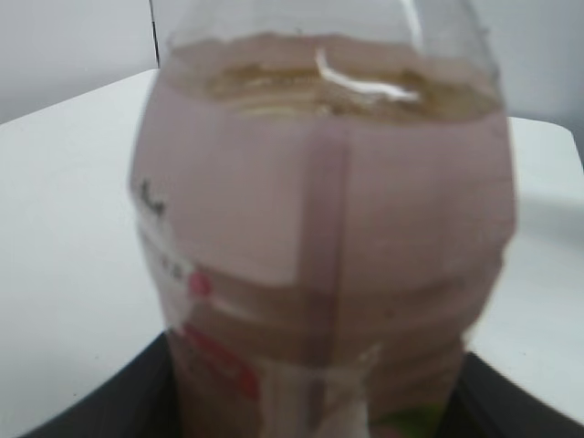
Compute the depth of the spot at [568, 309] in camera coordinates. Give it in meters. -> 0.243m.
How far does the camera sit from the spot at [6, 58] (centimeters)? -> The depth is 47.9cm.
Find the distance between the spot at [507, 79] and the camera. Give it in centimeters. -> Maybe 46.6cm.
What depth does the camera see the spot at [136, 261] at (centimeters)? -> 27.0cm from the camera.
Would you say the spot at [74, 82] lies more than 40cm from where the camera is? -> yes
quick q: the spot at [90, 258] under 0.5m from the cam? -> yes
